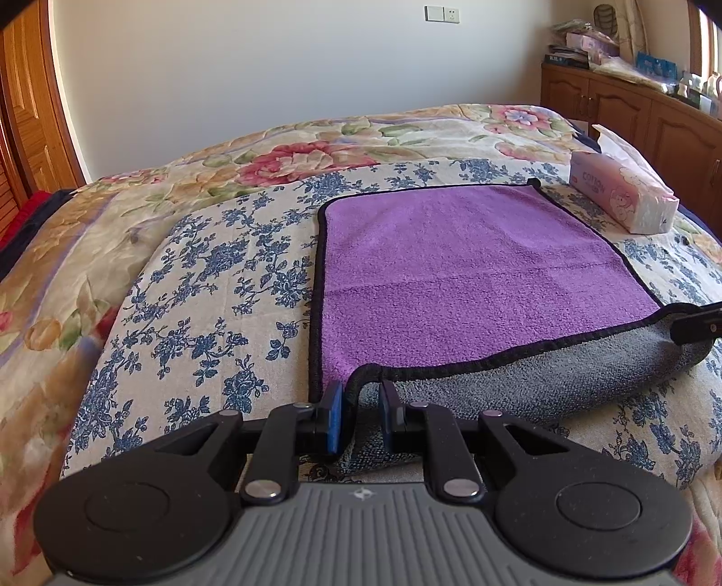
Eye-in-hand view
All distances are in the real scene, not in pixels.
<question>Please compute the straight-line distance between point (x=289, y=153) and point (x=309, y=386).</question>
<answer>About 60.6 cm</answer>
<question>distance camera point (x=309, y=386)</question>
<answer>About 19.1 cm</answer>
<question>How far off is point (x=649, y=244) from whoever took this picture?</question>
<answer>About 28.0 cm</answer>
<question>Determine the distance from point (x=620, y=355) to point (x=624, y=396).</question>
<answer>About 2.6 cm</answer>
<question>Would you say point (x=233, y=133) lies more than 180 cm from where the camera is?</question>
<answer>Nope</answer>
